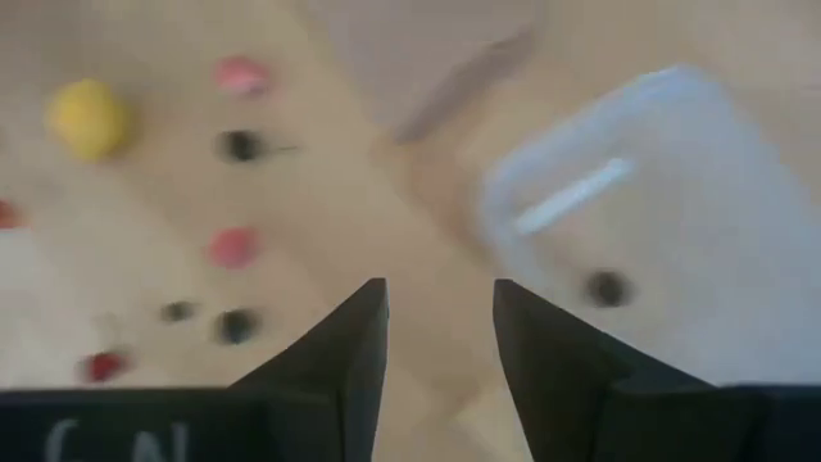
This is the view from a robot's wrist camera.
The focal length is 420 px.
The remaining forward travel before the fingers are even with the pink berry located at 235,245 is 19 centimeters.
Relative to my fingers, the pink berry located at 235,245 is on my left.
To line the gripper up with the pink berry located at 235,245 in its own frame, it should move 14 centimeters left and 6 centimeters down.
